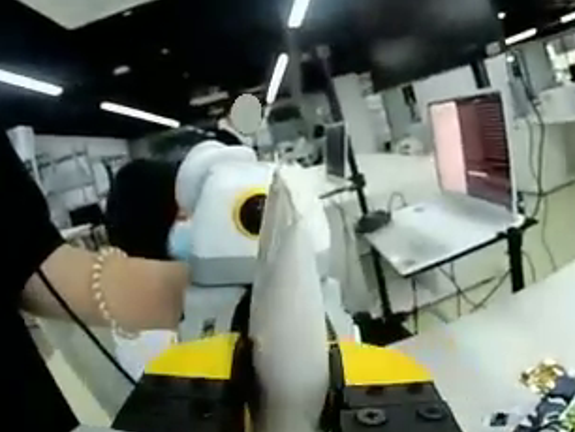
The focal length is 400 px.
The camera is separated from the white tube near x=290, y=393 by 9 centimetres.
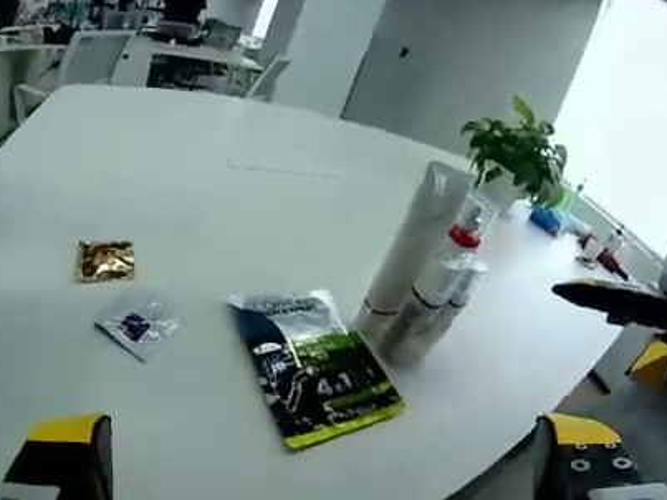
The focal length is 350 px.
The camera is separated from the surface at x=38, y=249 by 28 centimetres.
